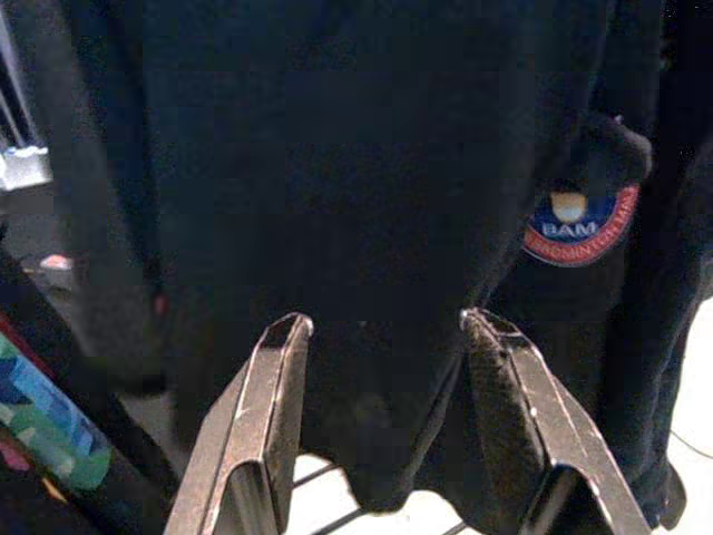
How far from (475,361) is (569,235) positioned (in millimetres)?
147

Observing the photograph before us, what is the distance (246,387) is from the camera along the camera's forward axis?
8.1cm

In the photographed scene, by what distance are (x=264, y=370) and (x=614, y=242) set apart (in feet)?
0.684

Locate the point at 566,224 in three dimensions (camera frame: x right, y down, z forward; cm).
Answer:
(10.0, -2.1, 22.1)

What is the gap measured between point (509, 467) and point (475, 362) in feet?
0.090

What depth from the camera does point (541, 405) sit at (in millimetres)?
76

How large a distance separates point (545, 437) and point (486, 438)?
0.026 metres

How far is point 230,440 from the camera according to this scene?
7.1 cm

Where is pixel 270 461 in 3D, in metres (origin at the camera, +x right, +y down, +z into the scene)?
(-0.014, 0.030, 0.069)

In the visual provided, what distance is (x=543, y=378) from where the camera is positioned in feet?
0.269

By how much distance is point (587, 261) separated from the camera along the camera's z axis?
0.766ft

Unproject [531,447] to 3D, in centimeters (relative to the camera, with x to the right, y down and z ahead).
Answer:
(2.7, 2.9, 7.2)

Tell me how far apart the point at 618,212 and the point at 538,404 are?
177mm

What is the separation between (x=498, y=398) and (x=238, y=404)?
48 millimetres

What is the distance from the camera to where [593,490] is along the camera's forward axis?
6.3 cm

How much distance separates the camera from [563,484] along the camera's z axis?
0.067m

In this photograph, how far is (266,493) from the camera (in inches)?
2.73

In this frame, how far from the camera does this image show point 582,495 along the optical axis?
2.53 inches
